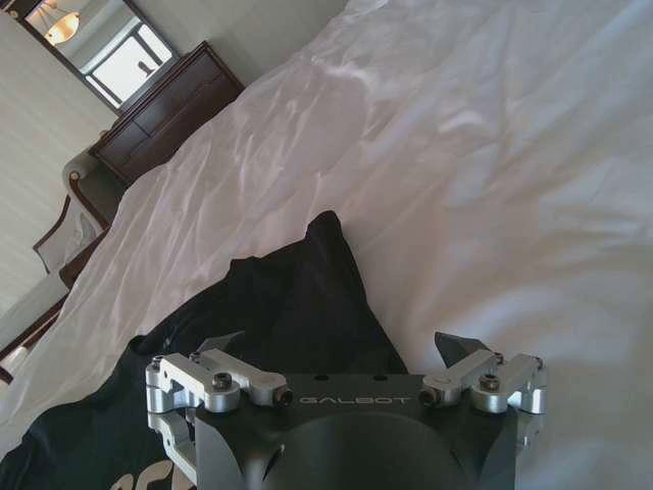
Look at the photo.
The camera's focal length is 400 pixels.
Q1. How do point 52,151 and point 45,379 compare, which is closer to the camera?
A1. point 45,379

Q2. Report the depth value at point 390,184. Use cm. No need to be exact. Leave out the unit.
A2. 39

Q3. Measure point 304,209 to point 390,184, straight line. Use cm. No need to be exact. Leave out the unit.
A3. 11

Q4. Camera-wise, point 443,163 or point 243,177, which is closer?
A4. point 443,163

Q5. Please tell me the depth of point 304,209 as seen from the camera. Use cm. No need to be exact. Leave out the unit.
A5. 46

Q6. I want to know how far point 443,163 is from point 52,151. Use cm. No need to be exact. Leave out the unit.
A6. 369

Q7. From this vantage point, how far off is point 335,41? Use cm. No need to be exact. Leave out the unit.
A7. 114

